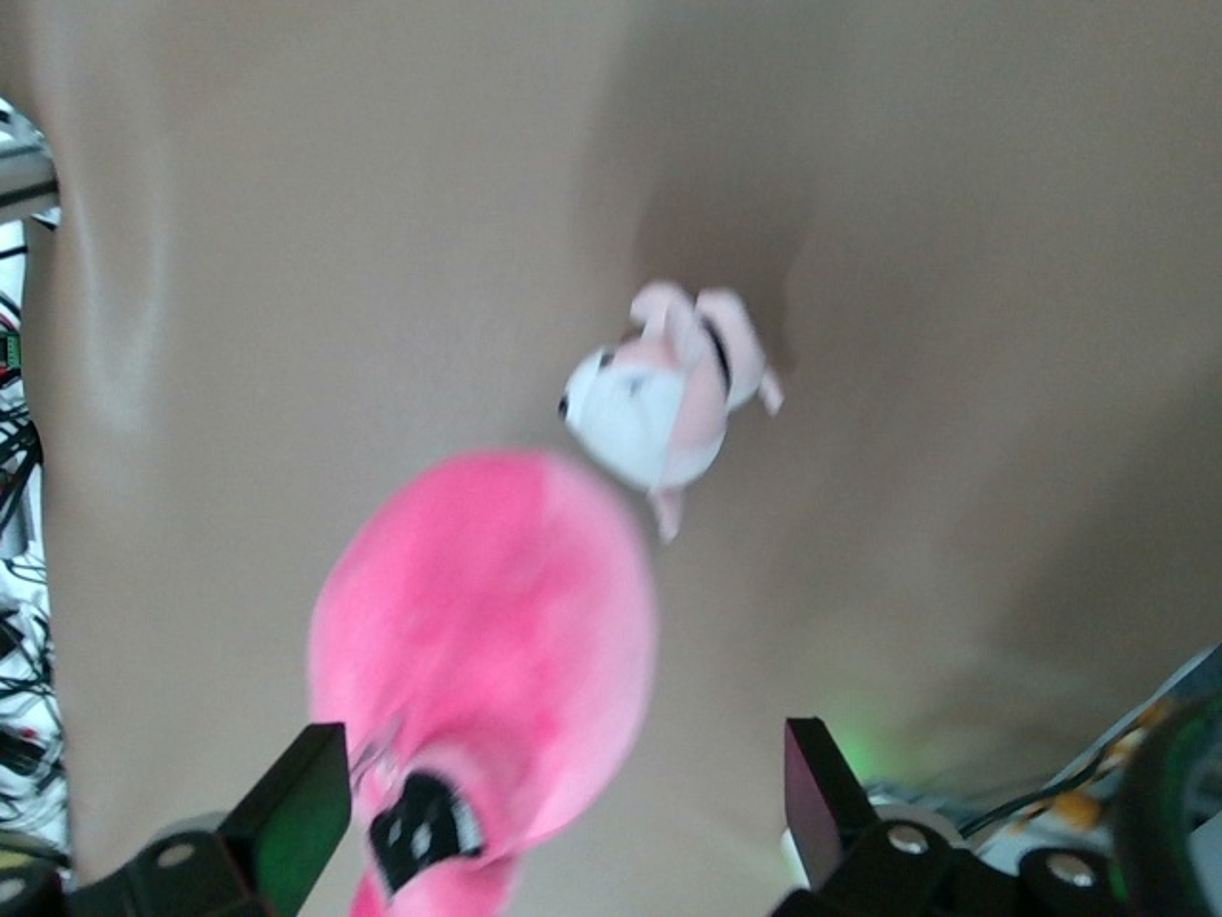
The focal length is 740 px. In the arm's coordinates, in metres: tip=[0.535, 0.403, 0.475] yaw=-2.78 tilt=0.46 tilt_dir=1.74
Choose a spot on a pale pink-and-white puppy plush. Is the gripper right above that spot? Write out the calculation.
Pale pink-and-white puppy plush: pixel (646, 402)
Spot straight below the gripper: (650, 209)
Gap right in the picture ≈ 0.005 m
Gap up in the picture ≈ -0.083 m
Picture right, in the arm's axes = (cos(yaw), sin(yaw)) = (cos(-2.78), sin(-2.78)) = (-0.935, -0.354)
Picture up, in the arm's axes = (-sin(yaw), cos(yaw)) = (0.354, -0.935)
Move = gap right × picture right + gap up × picture up = 0.005 × (-0.935, -0.354) + (-0.083) × (0.354, -0.935) = (-0.034, 0.076) m
New position = tip + move = (0.535, 0.403) + (-0.034, 0.076) = (0.501, 0.479) m
Distance to move = √((-0.034)² + 0.076²) = 0.083 m
Lined up (within 0.02 m)? 0.083 ≥ 0.02, so no
